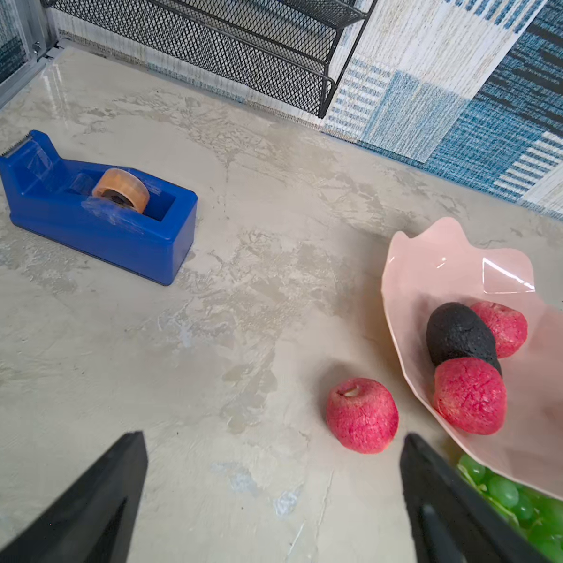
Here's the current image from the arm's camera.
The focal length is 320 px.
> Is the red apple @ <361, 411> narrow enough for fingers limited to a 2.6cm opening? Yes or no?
No.
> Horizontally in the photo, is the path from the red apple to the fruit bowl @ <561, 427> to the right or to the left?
Right.
